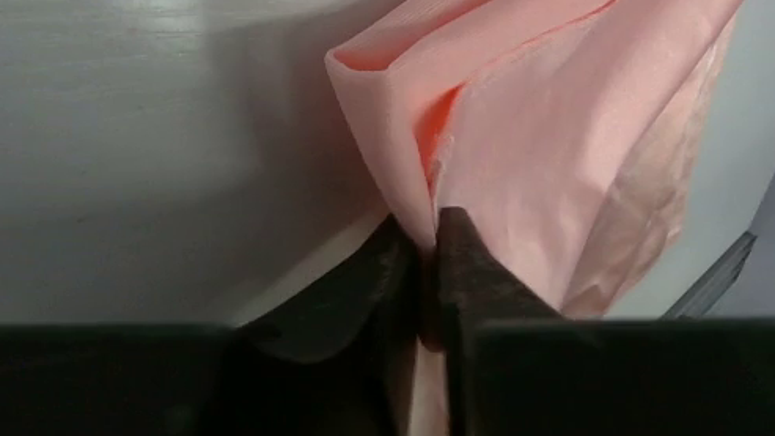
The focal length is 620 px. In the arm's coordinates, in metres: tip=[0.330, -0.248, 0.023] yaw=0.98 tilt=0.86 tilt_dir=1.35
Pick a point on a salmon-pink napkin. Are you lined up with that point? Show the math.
Salmon-pink napkin: at (532, 95)
Going straight down, the gripper lands at: (390, 189)
Gap right in the picture ~ 0.045 m
Gap up in the picture ~ 0.012 m
Picture right, in the arm's axes = (cos(yaw), sin(yaw)) = (cos(0.98), sin(0.98)) = (0.557, 0.830)
Picture up, in the arm's axes = (-sin(yaw), cos(yaw)) = (-0.830, 0.557)
Move = gap right * picture right + gap up * picture up = 0.045 * (0.557, 0.830) + 0.012 * (-0.830, 0.557) = (0.015, 0.044) m
New position = tip + move = (0.330, -0.248) + (0.015, 0.044) = (0.345, -0.204) m
Length of the move = sqrt(0.015**2 + 0.044**2) = 0.046 m
Lined up (within 0.02 m)? 0.046 >= 0.02, so no
